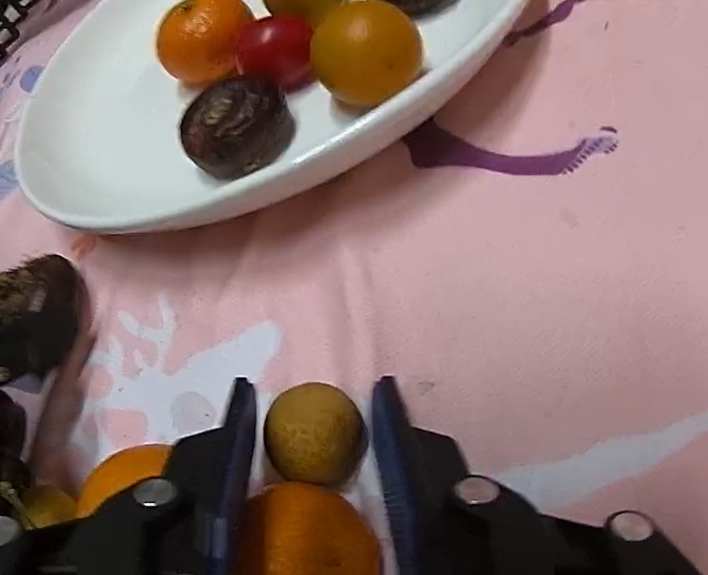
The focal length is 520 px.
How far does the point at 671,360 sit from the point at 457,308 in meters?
0.06

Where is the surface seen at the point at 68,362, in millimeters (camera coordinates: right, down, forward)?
(-106, 29, 172)

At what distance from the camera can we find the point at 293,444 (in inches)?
4.51

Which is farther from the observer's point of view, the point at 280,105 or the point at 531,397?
the point at 280,105

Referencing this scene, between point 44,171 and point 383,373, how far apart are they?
171 millimetres

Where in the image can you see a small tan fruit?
[314, 431]

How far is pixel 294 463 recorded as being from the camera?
0.12 meters

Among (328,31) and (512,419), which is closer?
(512,419)

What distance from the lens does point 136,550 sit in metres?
0.07

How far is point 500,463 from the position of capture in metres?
0.11

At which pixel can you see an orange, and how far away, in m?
(302, 569), 0.088 m

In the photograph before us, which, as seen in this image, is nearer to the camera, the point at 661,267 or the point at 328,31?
the point at 661,267

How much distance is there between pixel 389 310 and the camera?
0.14 m

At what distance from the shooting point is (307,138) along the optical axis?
6.83 inches

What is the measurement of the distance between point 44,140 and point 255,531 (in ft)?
0.69

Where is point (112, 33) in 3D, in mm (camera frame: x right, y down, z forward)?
(-142, -151, 258)

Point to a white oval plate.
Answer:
(120, 151)

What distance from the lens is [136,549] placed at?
0.07m

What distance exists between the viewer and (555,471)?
10.9 cm

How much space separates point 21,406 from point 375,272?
0.473 feet
